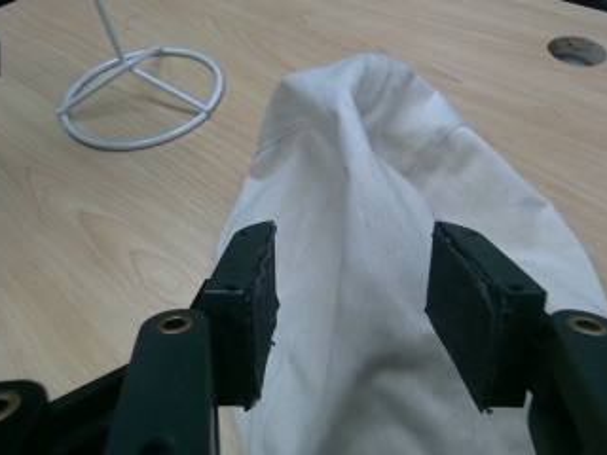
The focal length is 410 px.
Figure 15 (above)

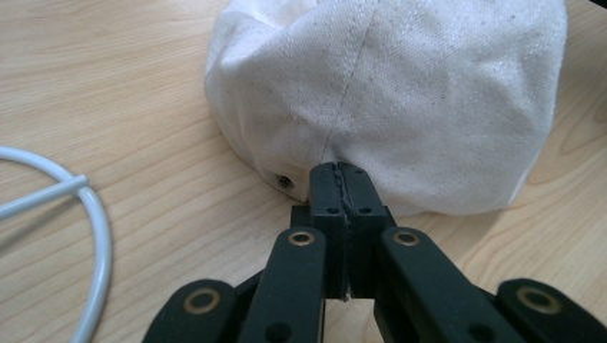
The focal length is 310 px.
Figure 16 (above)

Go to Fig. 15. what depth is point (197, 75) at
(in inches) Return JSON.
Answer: {"estimate_in": 14.7}
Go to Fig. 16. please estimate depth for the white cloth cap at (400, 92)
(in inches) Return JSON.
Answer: {"estimate_in": 4.1}
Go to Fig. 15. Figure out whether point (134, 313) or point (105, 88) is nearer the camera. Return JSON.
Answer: {"estimate": "point (134, 313)"}
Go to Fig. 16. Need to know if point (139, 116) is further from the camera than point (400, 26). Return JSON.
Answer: {"estimate": true}
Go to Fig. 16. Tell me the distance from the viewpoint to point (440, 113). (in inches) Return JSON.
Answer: {"estimate_in": 4.3}
